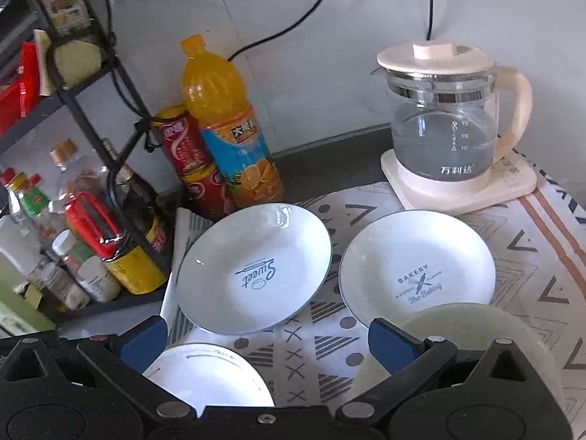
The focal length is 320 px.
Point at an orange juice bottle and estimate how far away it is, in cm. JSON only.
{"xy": [228, 121], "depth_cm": 39.7}
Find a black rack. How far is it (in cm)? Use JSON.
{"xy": [83, 124], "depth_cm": 29.1}
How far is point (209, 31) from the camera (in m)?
0.38
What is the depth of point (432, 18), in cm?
34.8
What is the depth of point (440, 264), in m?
0.33
